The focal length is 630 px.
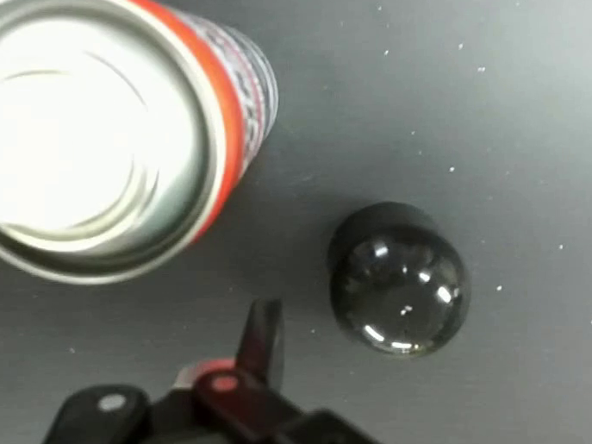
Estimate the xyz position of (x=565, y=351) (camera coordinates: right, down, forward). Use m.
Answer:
(0.121, 0.058, 0.273)

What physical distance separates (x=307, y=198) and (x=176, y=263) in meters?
0.061

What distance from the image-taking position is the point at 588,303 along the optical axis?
26.7 cm

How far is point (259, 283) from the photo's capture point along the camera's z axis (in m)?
0.269

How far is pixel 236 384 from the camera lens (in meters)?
0.113

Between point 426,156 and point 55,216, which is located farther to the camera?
point 426,156

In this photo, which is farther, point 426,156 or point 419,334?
point 426,156

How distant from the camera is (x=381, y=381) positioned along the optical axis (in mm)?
279

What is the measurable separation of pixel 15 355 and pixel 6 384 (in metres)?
0.015

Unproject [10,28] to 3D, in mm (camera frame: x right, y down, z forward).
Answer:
(-45, -31, 106)

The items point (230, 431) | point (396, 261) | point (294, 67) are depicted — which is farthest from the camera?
point (294, 67)

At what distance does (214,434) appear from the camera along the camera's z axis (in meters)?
0.108

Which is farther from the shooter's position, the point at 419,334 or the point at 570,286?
the point at 570,286

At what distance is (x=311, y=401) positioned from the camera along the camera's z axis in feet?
0.927

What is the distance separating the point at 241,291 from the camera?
270 mm

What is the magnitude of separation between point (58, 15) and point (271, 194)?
0.515 ft

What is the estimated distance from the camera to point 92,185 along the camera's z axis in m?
0.104

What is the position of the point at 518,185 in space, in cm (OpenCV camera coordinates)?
(9.1, -1.5, 25.5)

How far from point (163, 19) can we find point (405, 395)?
216 mm

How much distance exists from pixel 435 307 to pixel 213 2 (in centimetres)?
13.8

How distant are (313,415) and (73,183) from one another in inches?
2.08

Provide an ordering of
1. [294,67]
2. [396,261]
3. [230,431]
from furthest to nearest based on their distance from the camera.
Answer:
[294,67] > [396,261] > [230,431]

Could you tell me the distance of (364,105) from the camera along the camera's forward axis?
249 mm
